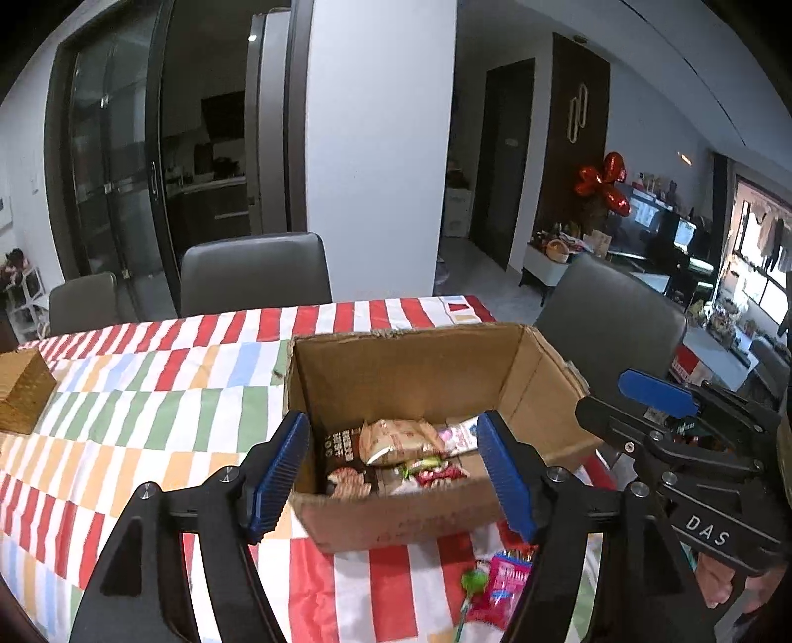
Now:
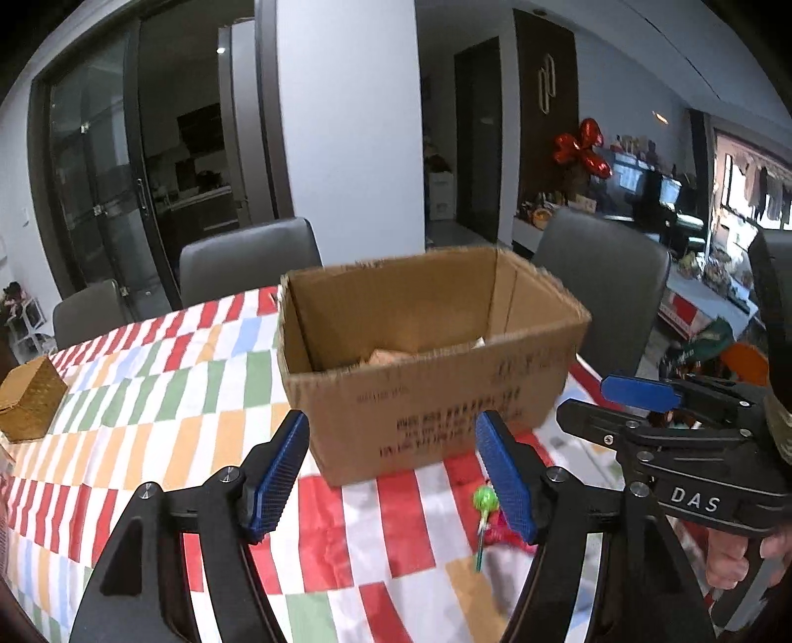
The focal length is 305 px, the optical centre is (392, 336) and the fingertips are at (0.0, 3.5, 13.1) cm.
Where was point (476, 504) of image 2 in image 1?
[463, 584]
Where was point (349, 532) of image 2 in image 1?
[338, 598]
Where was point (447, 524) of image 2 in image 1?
[433, 599]
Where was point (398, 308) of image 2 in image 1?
[407, 378]
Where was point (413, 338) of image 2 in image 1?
[420, 405]
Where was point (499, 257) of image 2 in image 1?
[524, 336]
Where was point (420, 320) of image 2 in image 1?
[429, 391]
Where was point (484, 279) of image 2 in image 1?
[503, 356]
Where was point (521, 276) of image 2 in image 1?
[545, 360]
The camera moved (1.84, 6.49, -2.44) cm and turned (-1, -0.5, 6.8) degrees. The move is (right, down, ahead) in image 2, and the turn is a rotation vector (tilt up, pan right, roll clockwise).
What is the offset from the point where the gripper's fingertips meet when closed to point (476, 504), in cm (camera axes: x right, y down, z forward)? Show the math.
Match in image 1: (463, 584)
Lens distortion: too large to triangulate
Depth: about 22.6 cm
Right of the camera: about 7.2 cm
Down from the camera: about 14.5 cm
From the fingertips = (right, down, depth) - fingertips = (7.2, 14.5, 22.6) - (0.0, 3.5, 13.1) = (7.2, 11.0, 9.5) cm
Between the fingers? no
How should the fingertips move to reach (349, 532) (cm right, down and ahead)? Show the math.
Match in image 1: (338, 598)
Lens distortion: too large to triangulate
Depth: about 22.2 cm
Right of the camera: about -3.7 cm
Down from the camera: about 16.9 cm
From the fingertips = (right, down, depth) - fingertips = (-3.7, 16.9, 22.2) - (0.0, 3.5, 13.1) = (-3.7, 13.4, 9.1) cm
Between the fingers? no
